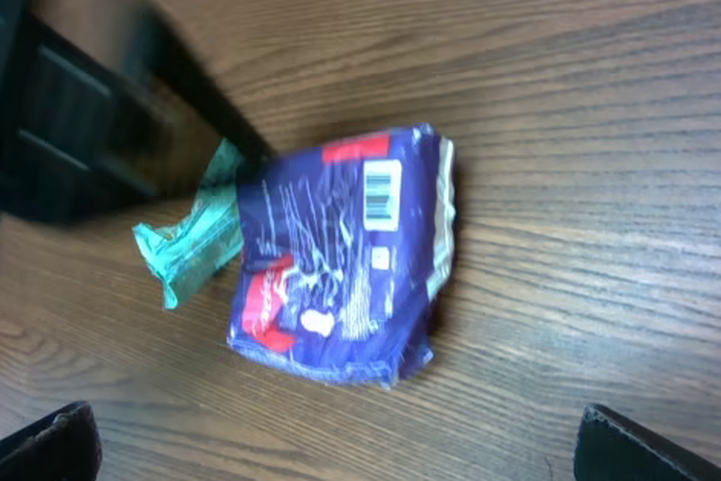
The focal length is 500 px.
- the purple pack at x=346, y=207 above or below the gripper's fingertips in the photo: above
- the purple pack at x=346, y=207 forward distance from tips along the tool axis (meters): 0.174
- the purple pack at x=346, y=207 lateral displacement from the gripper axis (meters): right by 0.006
